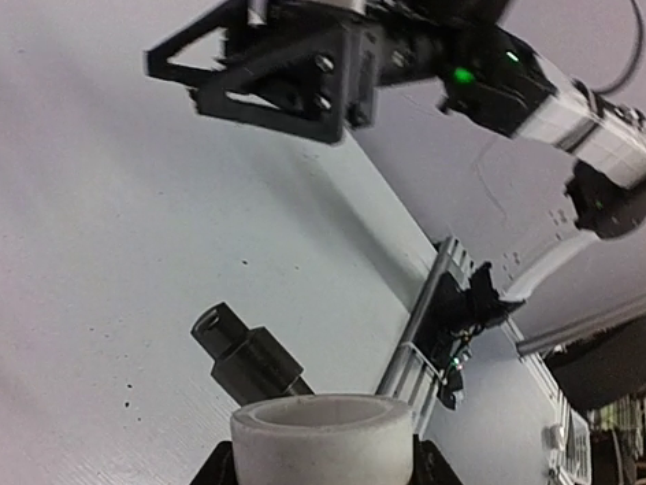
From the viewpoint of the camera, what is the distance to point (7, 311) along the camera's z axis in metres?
0.331

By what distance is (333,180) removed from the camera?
29.02 inches

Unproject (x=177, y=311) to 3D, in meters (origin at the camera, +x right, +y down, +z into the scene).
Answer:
(-0.147, 0.071, 0.453)

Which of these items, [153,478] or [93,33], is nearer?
[153,478]

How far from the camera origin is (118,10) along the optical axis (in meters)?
0.549

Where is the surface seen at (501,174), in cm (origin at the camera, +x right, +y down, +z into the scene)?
(31.7, -11.9, 78.1)

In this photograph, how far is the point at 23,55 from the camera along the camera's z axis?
0.423 meters

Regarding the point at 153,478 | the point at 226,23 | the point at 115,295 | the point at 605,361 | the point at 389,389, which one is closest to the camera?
the point at 226,23

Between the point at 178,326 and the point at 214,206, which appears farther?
the point at 214,206

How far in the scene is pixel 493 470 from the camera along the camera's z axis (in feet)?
2.313

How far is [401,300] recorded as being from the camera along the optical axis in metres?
0.732

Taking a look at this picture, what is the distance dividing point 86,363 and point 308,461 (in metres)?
0.367

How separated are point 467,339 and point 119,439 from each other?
0.571 metres

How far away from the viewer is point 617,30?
1.872 feet

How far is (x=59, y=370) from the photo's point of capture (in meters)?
0.345

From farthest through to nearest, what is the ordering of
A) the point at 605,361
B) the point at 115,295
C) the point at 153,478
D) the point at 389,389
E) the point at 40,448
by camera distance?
the point at 605,361
the point at 389,389
the point at 115,295
the point at 153,478
the point at 40,448

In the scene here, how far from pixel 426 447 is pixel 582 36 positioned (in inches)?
29.03

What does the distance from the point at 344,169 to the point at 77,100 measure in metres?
0.442

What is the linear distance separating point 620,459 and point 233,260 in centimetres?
182.1

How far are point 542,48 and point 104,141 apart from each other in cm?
64.7

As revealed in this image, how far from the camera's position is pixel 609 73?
61.0 centimetres

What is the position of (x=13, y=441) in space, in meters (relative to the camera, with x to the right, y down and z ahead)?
(-0.246, 0.161, 0.292)
